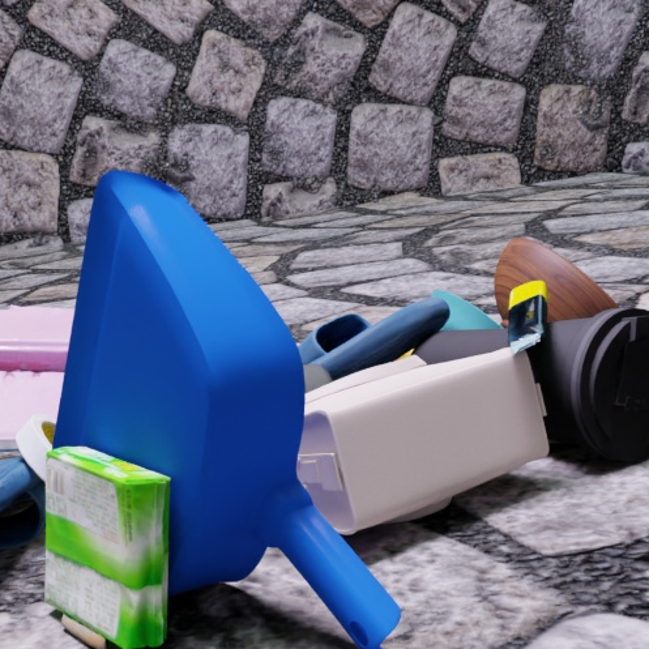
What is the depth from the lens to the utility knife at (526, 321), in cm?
83.6
